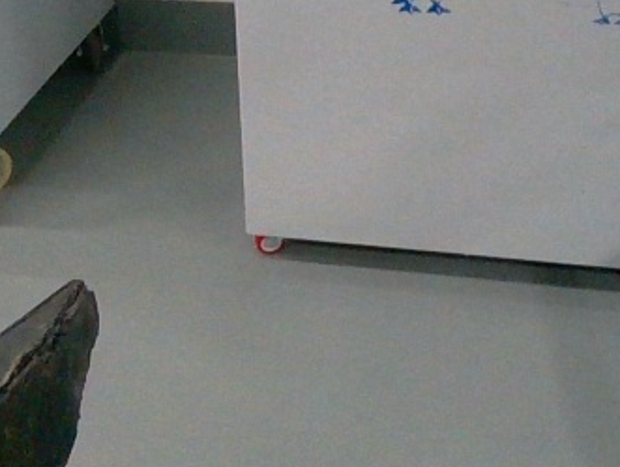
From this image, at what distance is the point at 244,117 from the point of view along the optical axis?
715 millimetres

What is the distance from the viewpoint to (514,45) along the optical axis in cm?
63.8

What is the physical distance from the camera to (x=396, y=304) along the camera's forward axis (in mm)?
832

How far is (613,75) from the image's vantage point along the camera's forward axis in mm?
633

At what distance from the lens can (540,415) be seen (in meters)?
0.737

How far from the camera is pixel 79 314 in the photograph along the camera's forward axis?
0.314 feet
